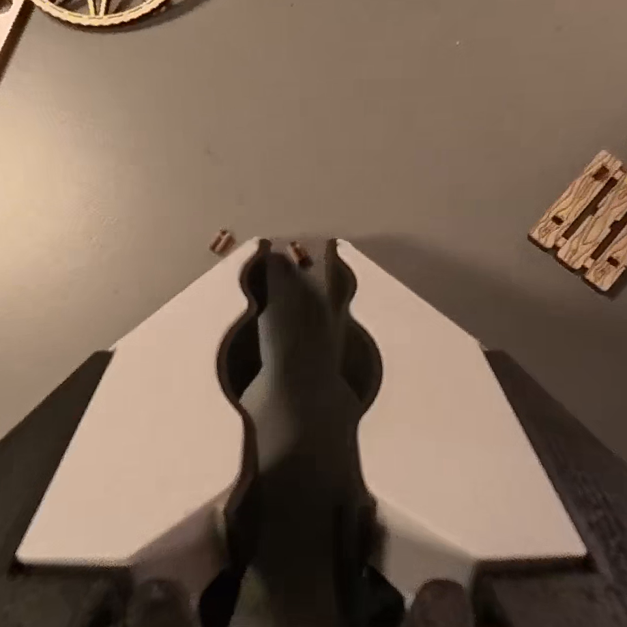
> camera to point (74, 294) distance pls
In cm, please. Use a full sentence.
Measured from the camera, point (74, 294) is 15.2 centimetres away.
> What's the z-distance of point (166, 370) from the camera? In cm, please. Use a full sentence.
From where the picture was taken, point (166, 370) is about 9.1 centimetres away.
> camera to point (401, 82) distance pls
In cm, please. Use a full sentence.
The depth at point (401, 82) is 16.8 centimetres.
> Using depth, how far is point (401, 82) from point (166, 370)? In cm, please. Use a full sentence.
The straight-line distance between point (401, 82) and point (166, 370) is 12.3 centimetres.
> Order point (362, 348) and point (537, 162) by distance to the camera: which is closest? Use a full sentence.
In the depth comparison of point (362, 348) and point (537, 162), the closer one is point (362, 348).
> Less than 7 centimetres from the camera: is that where point (10, 277) is? Reply YES or NO.
NO
